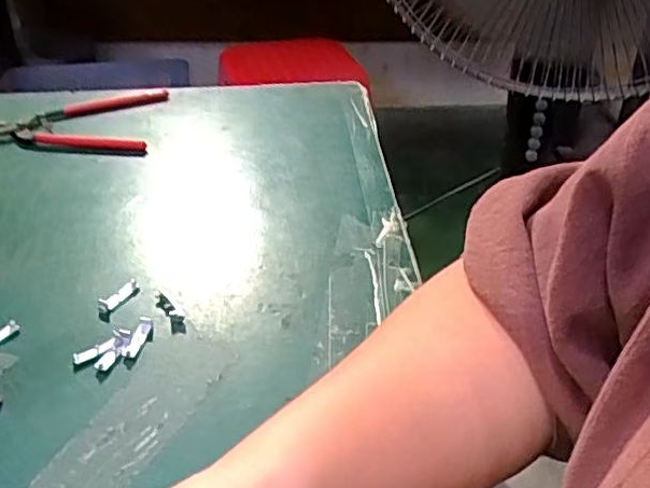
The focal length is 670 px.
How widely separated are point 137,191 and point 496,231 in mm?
308

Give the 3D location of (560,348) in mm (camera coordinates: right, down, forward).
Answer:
(91, 41, 261)

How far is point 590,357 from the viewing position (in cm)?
26.1

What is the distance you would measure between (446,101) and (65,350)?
2.211 m

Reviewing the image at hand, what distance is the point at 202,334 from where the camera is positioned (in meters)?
0.388

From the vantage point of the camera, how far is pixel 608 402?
22.8 centimetres

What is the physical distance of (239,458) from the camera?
0.230 m

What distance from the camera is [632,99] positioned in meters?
0.644

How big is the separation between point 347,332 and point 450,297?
97 mm

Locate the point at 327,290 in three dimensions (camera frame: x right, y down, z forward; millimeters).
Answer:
(2, 29, 417)

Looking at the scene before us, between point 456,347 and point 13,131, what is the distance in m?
0.456

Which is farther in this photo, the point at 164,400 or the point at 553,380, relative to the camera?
the point at 164,400

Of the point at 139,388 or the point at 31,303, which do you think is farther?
the point at 31,303

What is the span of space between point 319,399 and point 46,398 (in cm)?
17.4

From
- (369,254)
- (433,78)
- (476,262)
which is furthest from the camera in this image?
(433,78)

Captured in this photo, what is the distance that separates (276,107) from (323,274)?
254 millimetres

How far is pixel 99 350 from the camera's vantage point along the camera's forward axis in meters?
0.372

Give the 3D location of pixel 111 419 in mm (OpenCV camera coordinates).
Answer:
(-107, 88, 339)

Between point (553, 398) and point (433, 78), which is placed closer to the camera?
point (553, 398)

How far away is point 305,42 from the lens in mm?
1596

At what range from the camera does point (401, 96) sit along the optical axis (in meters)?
2.390

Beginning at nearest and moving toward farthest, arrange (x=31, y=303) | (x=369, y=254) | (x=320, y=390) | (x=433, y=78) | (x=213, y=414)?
(x=320, y=390) → (x=213, y=414) → (x=31, y=303) → (x=369, y=254) → (x=433, y=78)

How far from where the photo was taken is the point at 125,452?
323 millimetres
